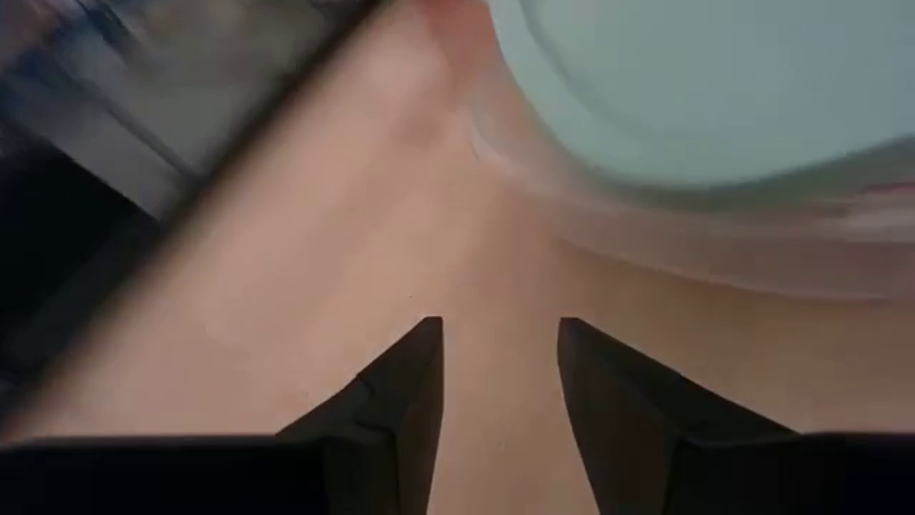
<question>Tell me how much farther the gripper must advance to line up with the container @ (824, 249). Give it in centimetres. Number only.</question>
<answer>5.0</answer>
<question>how much sideways and how much vertical for the gripper to target the container @ (824, 249)
Give it in centimetres.</question>
<answer>right by 11.2 and up by 0.7</answer>
<question>How far off is the lid @ (706, 143) from whoever took this picture (centimetres)? Number only.</question>
<answer>10.8</answer>
